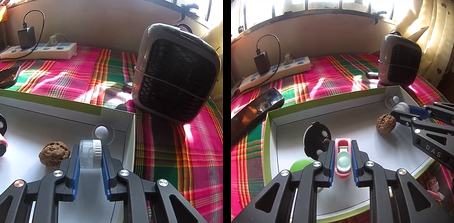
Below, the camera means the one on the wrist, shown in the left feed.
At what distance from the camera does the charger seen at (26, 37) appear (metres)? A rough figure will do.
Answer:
In camera coordinates, the charger seen at (26, 37) has a depth of 0.26 m.
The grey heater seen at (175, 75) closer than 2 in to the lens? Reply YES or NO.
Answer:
NO
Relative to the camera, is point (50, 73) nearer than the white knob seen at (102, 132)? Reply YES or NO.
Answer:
NO
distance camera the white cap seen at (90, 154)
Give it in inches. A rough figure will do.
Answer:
The range from the camera to the white cap seen at (90, 154) is 4 in.
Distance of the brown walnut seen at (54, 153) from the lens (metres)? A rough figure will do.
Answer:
The brown walnut seen at (54, 153) sits 0.10 m from the camera.
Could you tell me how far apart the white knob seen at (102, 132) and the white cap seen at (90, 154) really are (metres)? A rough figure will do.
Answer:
The white knob seen at (102, 132) and the white cap seen at (90, 154) sit about 0.03 m from each other.
